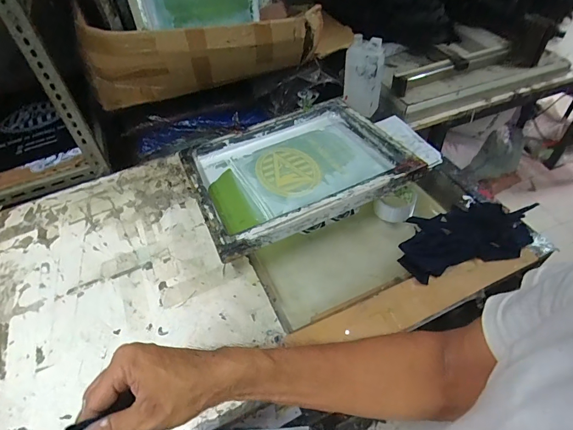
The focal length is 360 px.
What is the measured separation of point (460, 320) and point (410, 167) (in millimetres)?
335

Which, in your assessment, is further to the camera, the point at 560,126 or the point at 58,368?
the point at 560,126

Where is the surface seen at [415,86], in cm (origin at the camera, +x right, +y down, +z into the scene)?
(41.0, -40.6, 114.2)

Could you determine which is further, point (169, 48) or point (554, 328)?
point (169, 48)

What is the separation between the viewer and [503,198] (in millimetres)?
1825

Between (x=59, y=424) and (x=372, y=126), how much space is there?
0.904 meters

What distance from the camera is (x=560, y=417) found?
0.205m

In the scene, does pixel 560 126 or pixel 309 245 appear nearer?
pixel 309 245

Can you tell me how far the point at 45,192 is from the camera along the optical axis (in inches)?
37.27

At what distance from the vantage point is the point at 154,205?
0.895m

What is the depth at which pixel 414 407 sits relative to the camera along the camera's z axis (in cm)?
34.4

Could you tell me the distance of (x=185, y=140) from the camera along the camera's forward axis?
1276 millimetres

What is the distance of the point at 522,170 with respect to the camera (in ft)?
6.025

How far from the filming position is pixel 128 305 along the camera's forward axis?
0.722 m

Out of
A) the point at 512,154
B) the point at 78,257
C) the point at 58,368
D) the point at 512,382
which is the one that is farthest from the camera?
the point at 512,154

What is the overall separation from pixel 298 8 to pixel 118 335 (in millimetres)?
1087

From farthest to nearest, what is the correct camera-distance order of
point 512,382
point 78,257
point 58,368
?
1. point 78,257
2. point 58,368
3. point 512,382

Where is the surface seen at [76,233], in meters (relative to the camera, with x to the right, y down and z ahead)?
(-0.499, 0.045, 0.854)

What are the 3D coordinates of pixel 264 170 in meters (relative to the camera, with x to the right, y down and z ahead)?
(-0.056, -0.112, 0.909)

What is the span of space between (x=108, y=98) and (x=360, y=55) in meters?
0.682

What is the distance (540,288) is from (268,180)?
657 mm

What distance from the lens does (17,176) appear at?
3.072 ft

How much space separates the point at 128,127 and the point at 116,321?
714 millimetres
